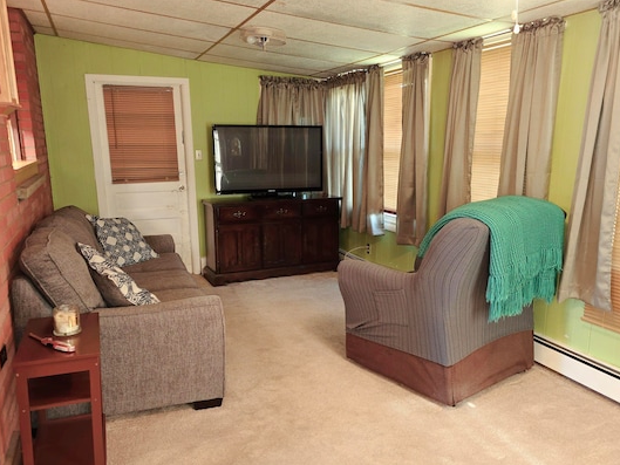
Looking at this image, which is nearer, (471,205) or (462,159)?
(471,205)

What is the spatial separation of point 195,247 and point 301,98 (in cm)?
201

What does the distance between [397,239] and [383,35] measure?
173 cm

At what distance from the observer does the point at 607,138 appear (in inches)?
97.4

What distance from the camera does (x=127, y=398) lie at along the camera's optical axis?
2313 millimetres

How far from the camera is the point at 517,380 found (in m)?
2.79

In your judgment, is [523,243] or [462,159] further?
[462,159]

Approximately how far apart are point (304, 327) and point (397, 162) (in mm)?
1842

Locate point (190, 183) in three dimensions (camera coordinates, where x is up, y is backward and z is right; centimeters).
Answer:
(51, -496, -124)

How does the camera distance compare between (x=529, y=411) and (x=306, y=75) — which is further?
(x=306, y=75)

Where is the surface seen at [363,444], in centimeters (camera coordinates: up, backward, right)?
(-99, -219, 25)

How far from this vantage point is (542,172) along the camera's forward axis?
286 centimetres

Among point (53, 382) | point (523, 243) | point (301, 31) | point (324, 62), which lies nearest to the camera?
point (53, 382)

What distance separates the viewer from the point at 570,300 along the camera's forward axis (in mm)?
2834

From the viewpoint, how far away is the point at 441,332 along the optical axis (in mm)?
2388

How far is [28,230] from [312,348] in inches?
76.9

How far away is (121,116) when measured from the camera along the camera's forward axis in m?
4.65

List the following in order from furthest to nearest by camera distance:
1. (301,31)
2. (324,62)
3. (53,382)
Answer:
(324,62)
(301,31)
(53,382)

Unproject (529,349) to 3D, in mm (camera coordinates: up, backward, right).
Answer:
(-721, -2893, 1349)

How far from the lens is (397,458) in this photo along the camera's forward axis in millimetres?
2092

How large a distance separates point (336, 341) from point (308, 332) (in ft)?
0.88

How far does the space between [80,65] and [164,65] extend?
0.75 metres

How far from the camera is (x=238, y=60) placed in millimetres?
4670
